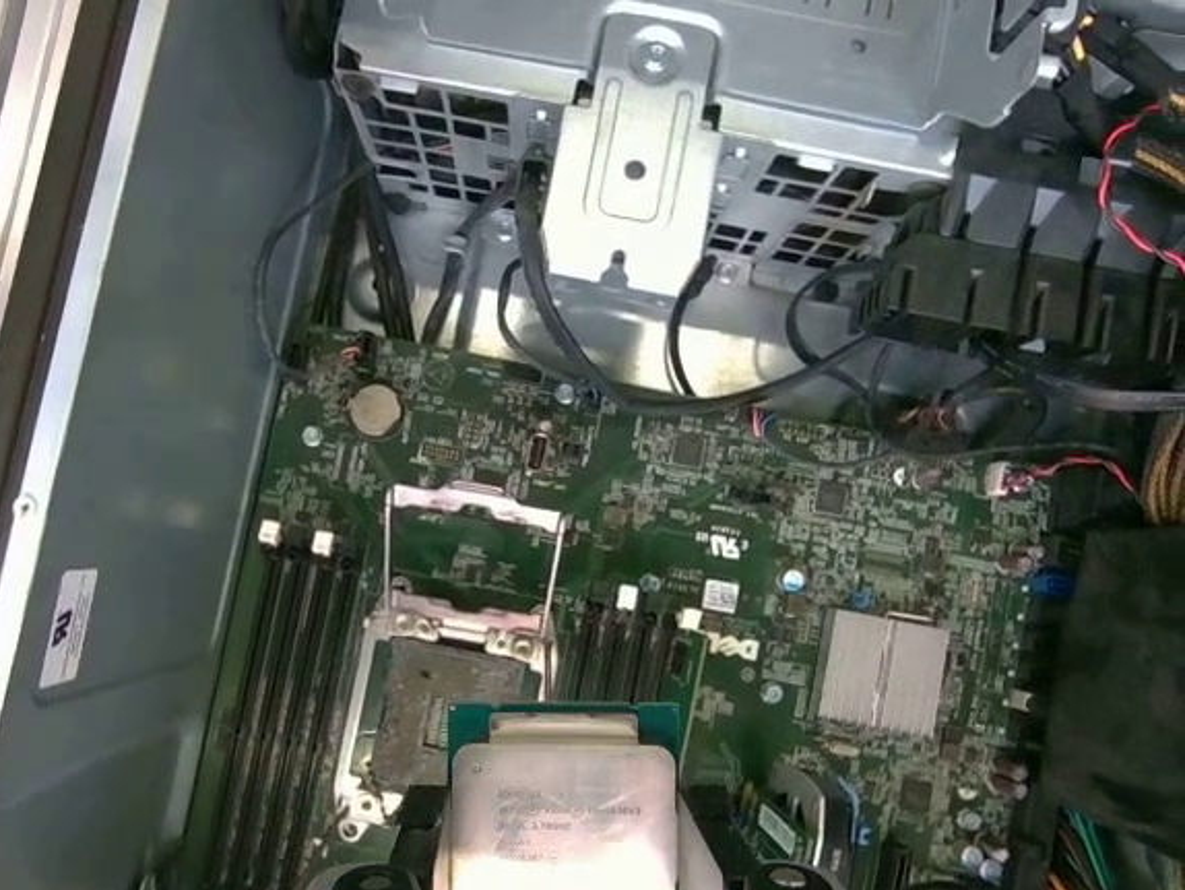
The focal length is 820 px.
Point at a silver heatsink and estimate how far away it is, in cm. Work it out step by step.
Pixel: (884, 661)
Edge pixels: (822, 664), (943, 682)
Apparent span = sqrt((943 - 822)^2 + (682 - 664)^2) = 122 px
Actual span: about 4.6 cm
Distance from the camera = focal length * actual span / apparent span = 820 * 4.6 / 122 = 30.9 cm
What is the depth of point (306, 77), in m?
0.29
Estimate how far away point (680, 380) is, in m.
0.33
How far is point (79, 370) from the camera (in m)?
0.17
